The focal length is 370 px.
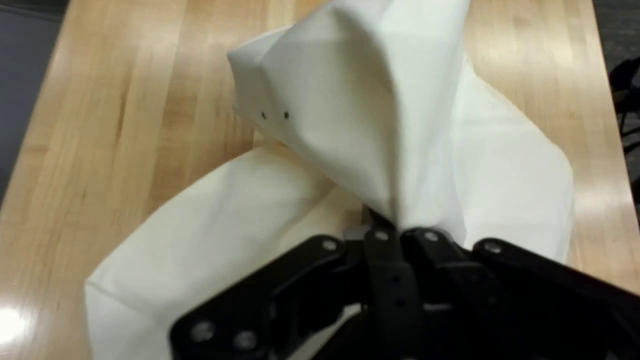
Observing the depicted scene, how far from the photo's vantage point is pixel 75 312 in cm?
26.4

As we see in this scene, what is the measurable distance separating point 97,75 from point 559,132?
0.475m

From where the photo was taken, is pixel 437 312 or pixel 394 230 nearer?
pixel 437 312

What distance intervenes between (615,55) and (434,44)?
5.964ft

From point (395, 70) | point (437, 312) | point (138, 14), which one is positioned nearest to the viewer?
point (437, 312)

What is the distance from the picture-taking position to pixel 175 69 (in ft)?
1.127

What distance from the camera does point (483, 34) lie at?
428 millimetres

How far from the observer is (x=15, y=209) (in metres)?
0.276

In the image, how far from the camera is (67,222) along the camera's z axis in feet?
0.927

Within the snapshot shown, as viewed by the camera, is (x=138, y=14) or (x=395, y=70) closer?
(x=395, y=70)

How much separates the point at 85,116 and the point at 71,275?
0.133m

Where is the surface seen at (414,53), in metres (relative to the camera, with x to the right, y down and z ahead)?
(0.036, -0.048, 0.139)

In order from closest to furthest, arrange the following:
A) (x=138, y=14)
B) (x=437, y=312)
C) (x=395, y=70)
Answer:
(x=437, y=312), (x=395, y=70), (x=138, y=14)

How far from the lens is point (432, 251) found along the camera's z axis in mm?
118

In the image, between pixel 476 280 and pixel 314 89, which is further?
pixel 314 89

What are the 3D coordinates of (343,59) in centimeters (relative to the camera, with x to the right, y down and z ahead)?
(0.9, -4.8, 14.6)

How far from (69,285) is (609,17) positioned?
2.049 m

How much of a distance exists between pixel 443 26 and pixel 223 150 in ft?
0.757

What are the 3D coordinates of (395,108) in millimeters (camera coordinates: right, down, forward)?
(28, -27, 138)

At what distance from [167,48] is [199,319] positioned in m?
0.329

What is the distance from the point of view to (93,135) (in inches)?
12.21

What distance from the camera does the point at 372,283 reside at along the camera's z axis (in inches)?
3.72

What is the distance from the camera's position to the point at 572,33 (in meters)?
0.457
